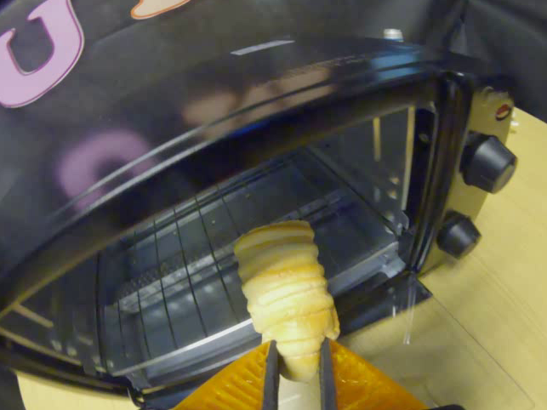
Question: Edge to edge, how wide is the golden ridged pastry roll?
(a) 0.8 in
(b) 1.8 in
Answer: b

Question: distance from camera to the open black toaster oven?
(a) 11.5 in
(b) 21.2 in
Answer: a

Question: What distance is the golden ridged pastry roll from the camera at?
(a) 10.3 in
(b) 3.2 in
(c) 5.8 in
(d) 18.5 in
Answer: c

